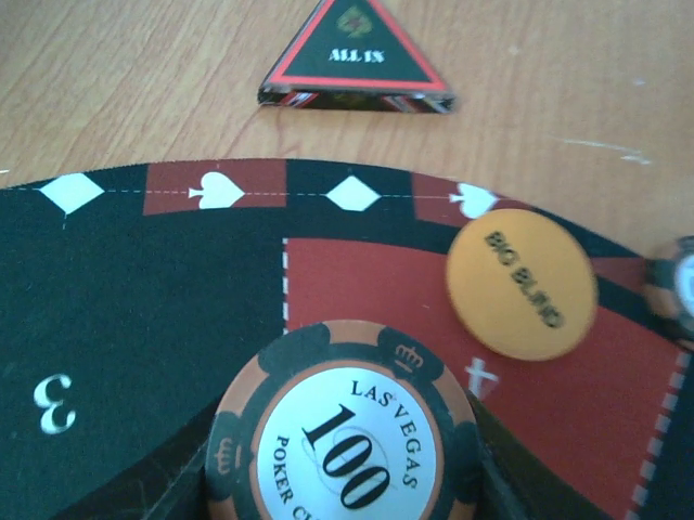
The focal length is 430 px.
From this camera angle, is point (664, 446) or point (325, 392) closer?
point (325, 392)

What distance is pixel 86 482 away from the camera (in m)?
0.10

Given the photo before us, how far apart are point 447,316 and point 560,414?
0.144 ft

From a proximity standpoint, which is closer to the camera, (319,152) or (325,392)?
(325,392)

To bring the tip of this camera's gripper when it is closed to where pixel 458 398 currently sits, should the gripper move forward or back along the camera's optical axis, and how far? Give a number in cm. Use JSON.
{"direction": "back", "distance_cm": 2.2}

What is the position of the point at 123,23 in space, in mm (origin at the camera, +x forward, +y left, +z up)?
(146, 78, 82)

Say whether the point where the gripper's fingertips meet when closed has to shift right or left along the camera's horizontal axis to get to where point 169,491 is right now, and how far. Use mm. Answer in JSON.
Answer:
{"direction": "left", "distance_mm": 25}

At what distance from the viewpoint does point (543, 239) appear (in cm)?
13.8

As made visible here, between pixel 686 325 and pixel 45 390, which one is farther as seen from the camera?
pixel 686 325

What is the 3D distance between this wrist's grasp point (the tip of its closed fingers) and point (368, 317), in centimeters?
3.4

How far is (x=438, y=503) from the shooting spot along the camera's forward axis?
67 mm

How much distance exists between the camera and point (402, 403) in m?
0.07

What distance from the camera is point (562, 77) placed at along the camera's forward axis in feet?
0.55

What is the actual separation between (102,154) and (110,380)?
0.07 m

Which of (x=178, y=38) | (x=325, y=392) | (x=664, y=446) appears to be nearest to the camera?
(x=325, y=392)

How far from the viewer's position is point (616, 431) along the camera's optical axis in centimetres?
12.7

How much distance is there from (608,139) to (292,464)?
166 mm

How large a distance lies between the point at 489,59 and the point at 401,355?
141 millimetres

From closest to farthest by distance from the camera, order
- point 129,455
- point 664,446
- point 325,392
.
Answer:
point 325,392 < point 129,455 < point 664,446

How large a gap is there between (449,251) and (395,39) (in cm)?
7.8

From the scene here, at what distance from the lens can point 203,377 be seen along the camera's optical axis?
0.11 metres

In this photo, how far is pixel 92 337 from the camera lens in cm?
11.3

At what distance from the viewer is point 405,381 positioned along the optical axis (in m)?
0.07

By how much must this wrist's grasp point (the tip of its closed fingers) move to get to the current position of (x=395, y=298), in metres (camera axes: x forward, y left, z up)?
(0.033, -0.013, 0.020)

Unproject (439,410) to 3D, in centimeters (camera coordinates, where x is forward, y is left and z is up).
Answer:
(7.1, -1.6, -2.6)

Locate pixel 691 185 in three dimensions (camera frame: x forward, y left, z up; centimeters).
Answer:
(16.2, -13.3, 2.8)
